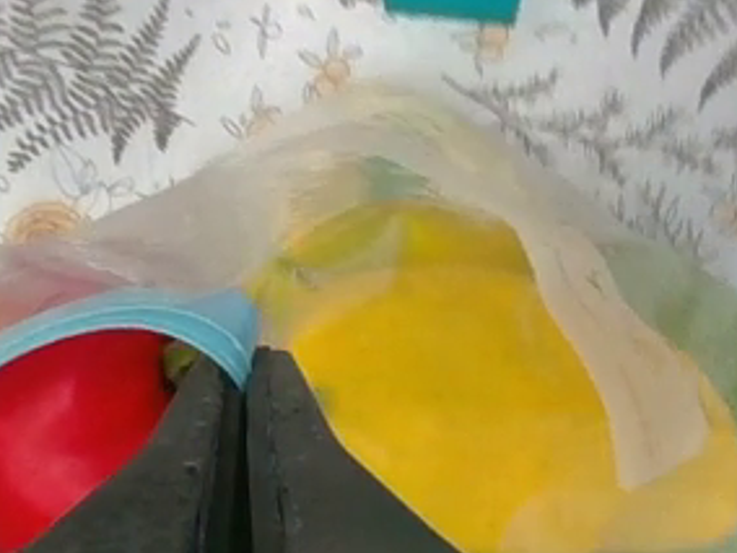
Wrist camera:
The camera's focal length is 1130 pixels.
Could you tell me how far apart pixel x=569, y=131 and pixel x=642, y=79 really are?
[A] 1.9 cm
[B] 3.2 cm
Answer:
B
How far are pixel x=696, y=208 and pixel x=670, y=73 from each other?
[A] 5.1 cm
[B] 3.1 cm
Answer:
A
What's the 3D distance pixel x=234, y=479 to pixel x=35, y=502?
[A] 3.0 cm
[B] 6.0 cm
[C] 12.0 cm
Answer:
B
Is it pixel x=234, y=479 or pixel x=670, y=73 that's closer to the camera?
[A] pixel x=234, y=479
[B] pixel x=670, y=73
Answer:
A
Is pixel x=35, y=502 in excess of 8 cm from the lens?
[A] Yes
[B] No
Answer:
A
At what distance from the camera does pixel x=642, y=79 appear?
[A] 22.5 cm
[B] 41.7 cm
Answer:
B
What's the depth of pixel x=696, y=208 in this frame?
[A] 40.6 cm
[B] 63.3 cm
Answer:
A
